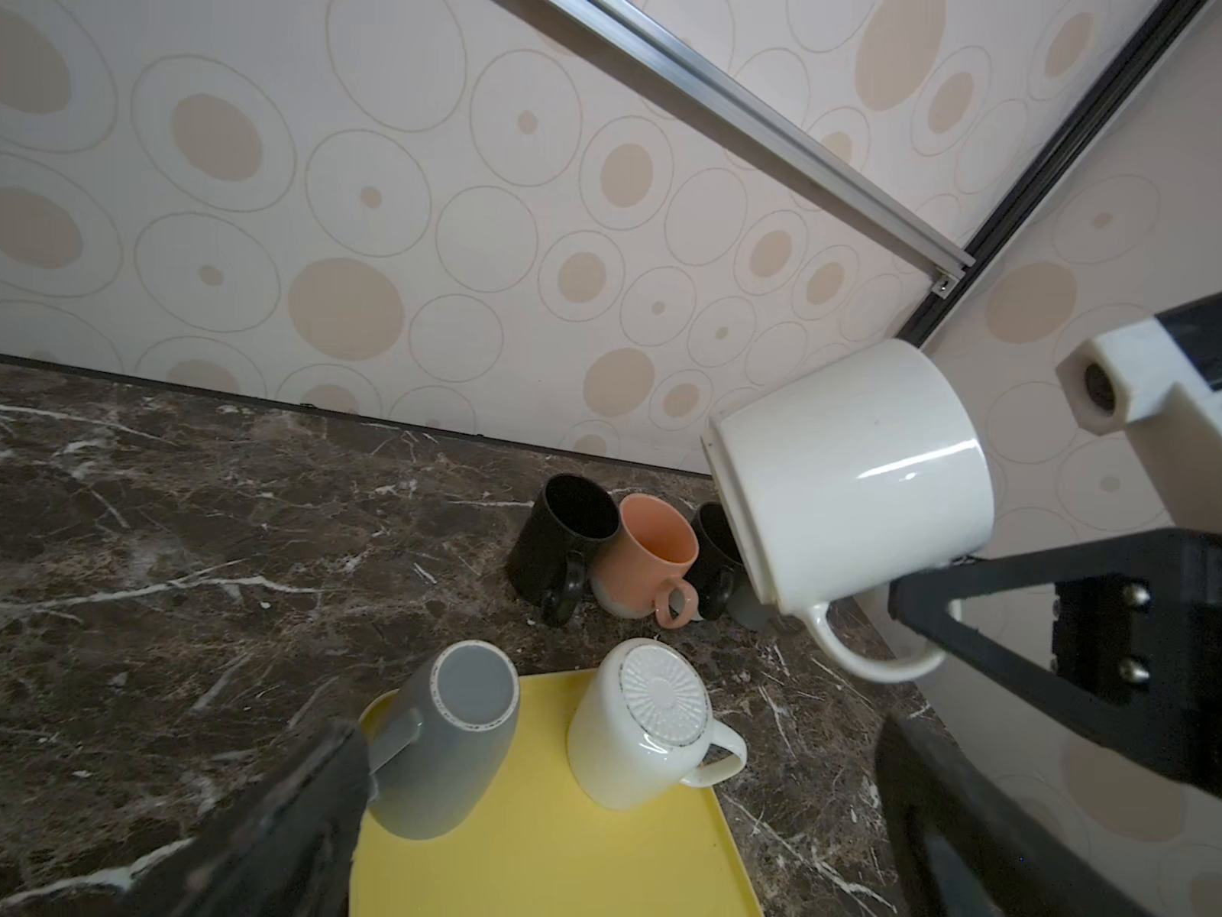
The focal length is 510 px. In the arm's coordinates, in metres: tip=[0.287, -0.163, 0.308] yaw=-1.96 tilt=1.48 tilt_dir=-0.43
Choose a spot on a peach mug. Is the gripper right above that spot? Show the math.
Peach mug: at (651, 556)
Spot straight below the gripper: below the image
Offset right in the image: about 0.133 m
Offset up in the image: about 0.304 m
Image right, in the arm's axes = (cos(yaw), sin(yaw)) = (cos(-1.96), sin(-1.96)) = (-0.379, -0.925)
Image up, in the arm's axes = (-sin(yaw), cos(yaw)) = (0.925, -0.379)
Move = offset right * image right + offset up * image up = 0.133 * (-0.379, -0.925) + 0.304 * (0.925, -0.379) = (0.231, -0.238) m
Target = tip + move = (0.287, -0.163) + (0.231, -0.238) = (0.518, -0.401) m
Length of the move = sqrt(0.231^2 + (-0.238)^2) = 0.332 m
Lined up (within 0.02 m)? 0.332 >= 0.02, so no
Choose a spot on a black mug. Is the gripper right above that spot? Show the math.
Black mug: at (567, 541)
Spot straight below the gripper: below the image
Offset right in the image: about 0.052 m
Offset up in the image: about 0.290 m
Image right, in the arm's axes = (cos(yaw), sin(yaw)) = (cos(-1.96), sin(-1.96)) = (-0.379, -0.925)
Image up, in the arm's axes = (-sin(yaw), cos(yaw)) = (0.925, -0.379)
Move = offset right * image right + offset up * image up = 0.052 * (-0.379, -0.925) + 0.290 * (0.925, -0.379) = (0.249, -0.158) m
Target = tip + move = (0.287, -0.163) + (0.249, -0.158) = (0.536, -0.321) m
Length of the move = sqrt(0.249^2 + (-0.158)^2) = 0.295 m
Lined up (within 0.02 m)? 0.295 >= 0.02, so no
